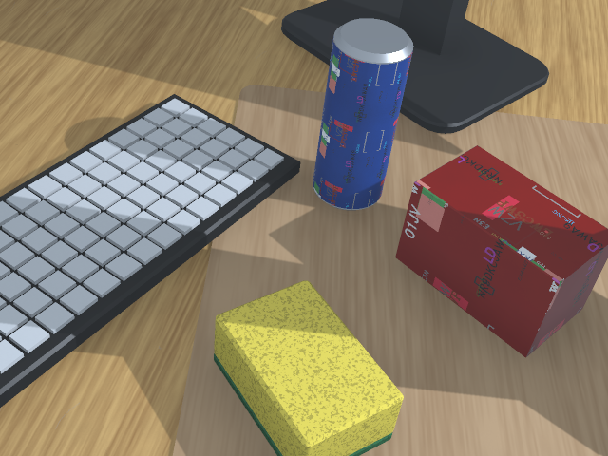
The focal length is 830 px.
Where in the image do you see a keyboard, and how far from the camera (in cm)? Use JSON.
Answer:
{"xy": [119, 226], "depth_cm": 56.1}

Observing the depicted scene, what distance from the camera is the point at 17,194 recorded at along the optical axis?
57.0cm

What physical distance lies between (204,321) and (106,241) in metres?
0.085

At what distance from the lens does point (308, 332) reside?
18.70 inches

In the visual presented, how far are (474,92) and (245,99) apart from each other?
0.203 meters

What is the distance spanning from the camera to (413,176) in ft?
2.154

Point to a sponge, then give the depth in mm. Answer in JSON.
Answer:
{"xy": [305, 375], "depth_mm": 453}

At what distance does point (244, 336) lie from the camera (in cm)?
46.8

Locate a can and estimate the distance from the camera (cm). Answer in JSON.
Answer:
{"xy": [360, 111], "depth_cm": 55.3}

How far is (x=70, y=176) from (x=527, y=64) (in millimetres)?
439

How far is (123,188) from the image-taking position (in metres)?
0.585

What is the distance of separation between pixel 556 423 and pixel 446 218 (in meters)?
0.141

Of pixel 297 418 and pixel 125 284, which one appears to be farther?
pixel 125 284

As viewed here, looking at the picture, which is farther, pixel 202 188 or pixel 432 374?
pixel 202 188

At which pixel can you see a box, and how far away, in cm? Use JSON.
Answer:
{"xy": [502, 248], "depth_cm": 50.6}

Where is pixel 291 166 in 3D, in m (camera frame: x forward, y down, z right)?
(0.628, -0.046, -0.010)

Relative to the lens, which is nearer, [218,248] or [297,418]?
[297,418]

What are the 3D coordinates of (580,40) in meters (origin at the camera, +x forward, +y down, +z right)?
(0.852, -0.192, 0.284)

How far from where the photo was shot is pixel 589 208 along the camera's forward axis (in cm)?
64.9

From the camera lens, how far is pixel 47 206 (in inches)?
22.20

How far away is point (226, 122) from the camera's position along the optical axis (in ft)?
2.165
